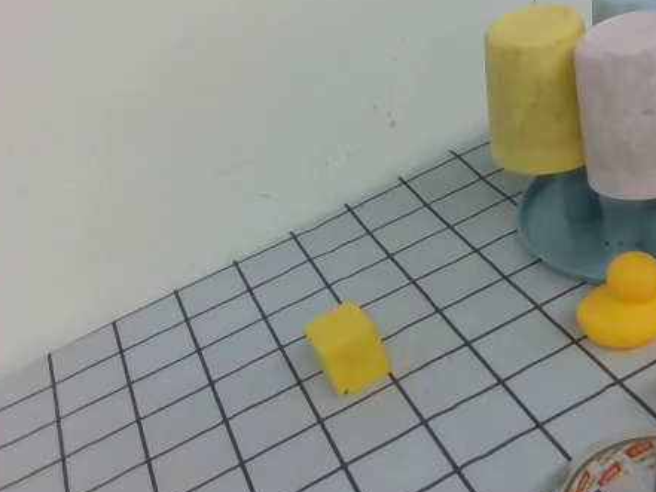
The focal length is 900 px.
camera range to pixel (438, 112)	702 mm.
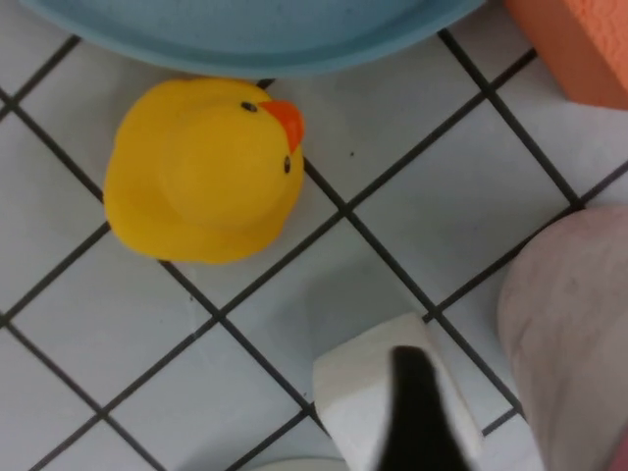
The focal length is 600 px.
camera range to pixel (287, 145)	150 mm.
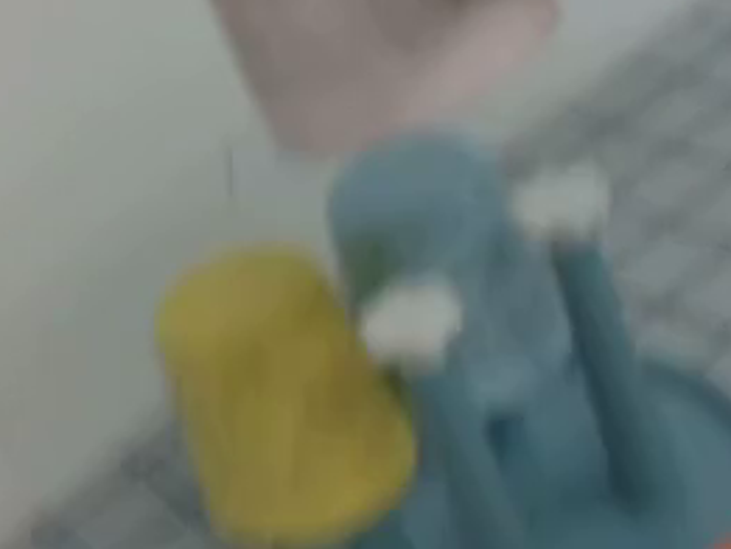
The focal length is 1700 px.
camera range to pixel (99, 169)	681 mm.
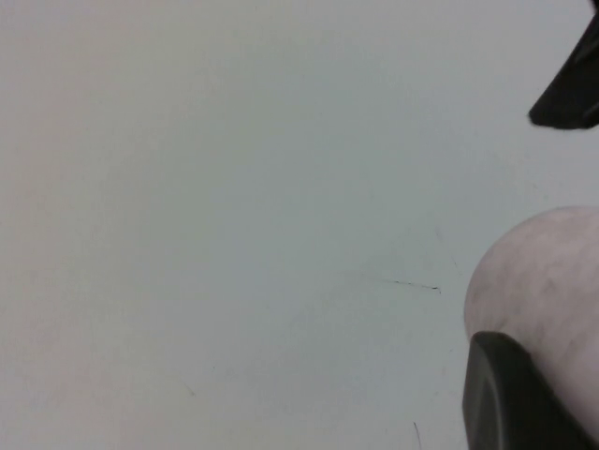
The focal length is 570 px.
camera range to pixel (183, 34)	394 mm.
